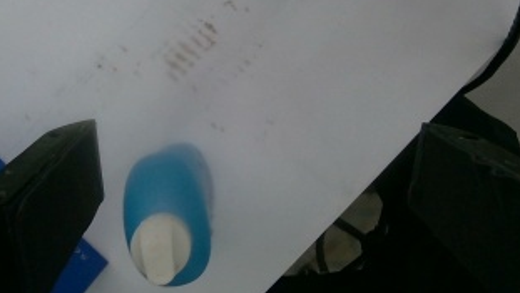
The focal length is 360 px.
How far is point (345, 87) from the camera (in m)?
0.390
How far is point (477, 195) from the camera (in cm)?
7.4
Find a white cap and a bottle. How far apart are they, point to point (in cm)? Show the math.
White cap: pixel (161, 235), depth ≈ 19.2 cm
Bottle: pixel (169, 185), depth ≈ 22.5 cm
Gap across the image ≈ 2.0 cm
Depth gap = 22.5 − 19.2 = 3.3 cm
Straight-line distance = √(gap across the image² + depth gap²) = √(2.0² + 3.3²) = 3.9 cm
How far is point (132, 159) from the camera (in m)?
0.385
